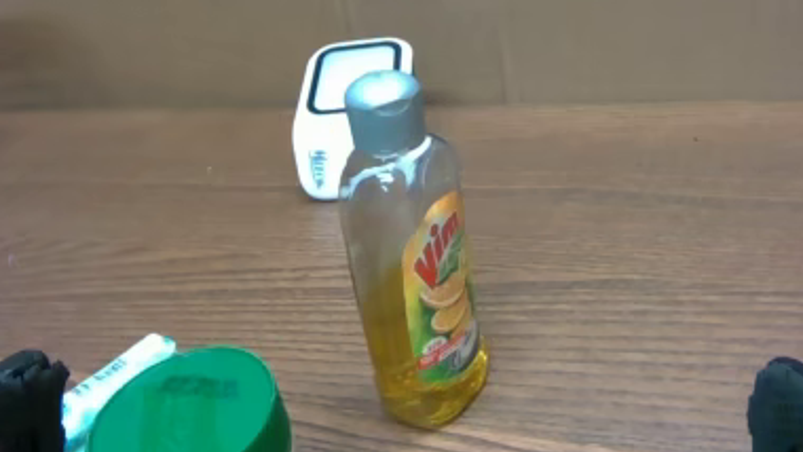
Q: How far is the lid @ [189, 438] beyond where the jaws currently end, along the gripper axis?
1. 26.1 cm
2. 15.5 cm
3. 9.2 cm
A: 3
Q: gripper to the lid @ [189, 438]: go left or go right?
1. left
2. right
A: 1
